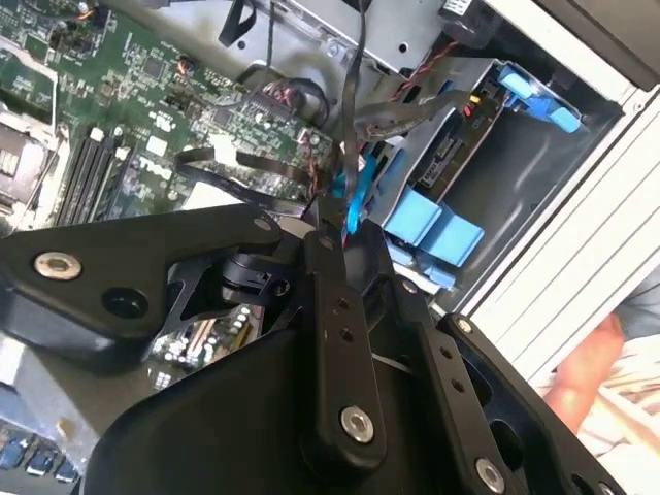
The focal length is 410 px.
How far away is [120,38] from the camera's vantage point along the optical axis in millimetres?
289

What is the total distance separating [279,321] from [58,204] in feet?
1.012

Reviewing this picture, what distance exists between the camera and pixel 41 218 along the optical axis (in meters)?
0.337

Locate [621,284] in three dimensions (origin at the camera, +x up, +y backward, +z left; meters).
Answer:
(-0.042, -0.456, -0.330)

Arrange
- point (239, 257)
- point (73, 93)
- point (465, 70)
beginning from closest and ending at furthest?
point (239, 257) → point (465, 70) → point (73, 93)

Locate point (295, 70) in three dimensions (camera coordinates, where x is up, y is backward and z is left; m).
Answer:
(0.138, -0.319, 0.027)

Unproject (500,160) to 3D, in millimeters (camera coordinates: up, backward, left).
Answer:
(58, -273, -115)

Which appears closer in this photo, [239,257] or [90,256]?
[90,256]

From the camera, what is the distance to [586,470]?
0.262ft

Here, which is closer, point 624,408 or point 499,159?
point 499,159

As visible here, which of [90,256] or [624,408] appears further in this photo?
[624,408]

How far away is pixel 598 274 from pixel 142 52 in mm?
491

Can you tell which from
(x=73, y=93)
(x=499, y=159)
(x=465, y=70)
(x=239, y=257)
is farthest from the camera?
(x=73, y=93)

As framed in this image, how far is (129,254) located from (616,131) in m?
0.223

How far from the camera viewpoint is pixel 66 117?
306 millimetres

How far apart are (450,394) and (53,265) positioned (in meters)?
0.074

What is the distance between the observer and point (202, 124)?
31.8 cm

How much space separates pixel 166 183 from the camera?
0.336 m

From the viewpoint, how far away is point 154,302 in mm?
70

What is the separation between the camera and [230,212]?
106 mm

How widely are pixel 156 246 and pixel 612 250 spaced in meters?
0.488

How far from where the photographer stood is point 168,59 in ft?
0.974

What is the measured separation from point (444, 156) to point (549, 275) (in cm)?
30.1
